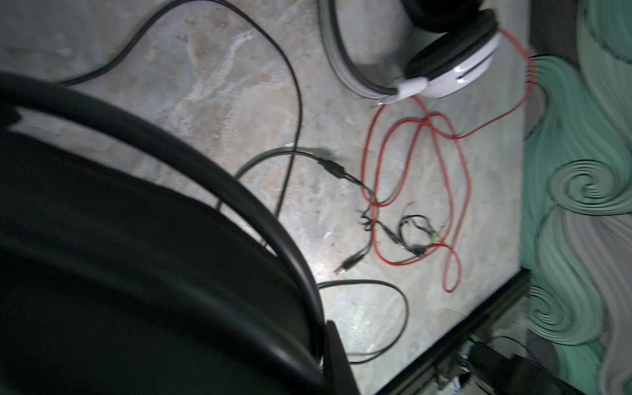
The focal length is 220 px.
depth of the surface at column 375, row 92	9.9 inches
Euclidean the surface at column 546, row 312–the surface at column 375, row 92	30.6 inches
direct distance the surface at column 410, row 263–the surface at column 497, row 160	11.6 inches
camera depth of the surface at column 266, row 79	9.1 inches
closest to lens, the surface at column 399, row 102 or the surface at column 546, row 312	The surface at column 399, row 102
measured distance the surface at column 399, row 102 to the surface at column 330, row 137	4.9 inches
